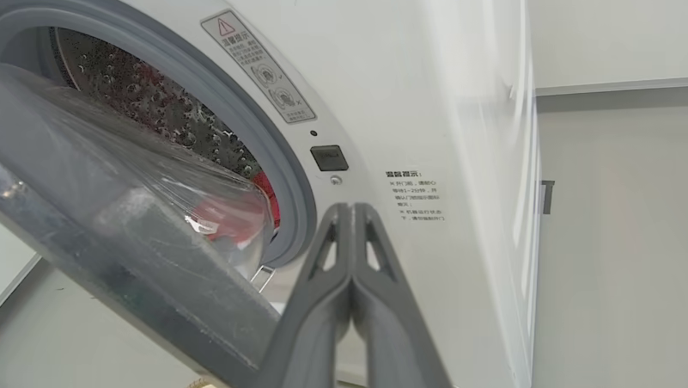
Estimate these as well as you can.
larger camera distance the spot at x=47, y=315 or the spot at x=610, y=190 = spot at x=47, y=315
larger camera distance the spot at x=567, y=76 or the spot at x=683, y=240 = spot at x=567, y=76
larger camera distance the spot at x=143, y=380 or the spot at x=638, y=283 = spot at x=143, y=380
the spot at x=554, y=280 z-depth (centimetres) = 60.7
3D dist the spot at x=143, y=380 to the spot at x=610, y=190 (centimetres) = 86.7
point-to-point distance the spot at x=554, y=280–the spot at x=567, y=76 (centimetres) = 35.6
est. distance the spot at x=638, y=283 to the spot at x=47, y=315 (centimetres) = 120.8
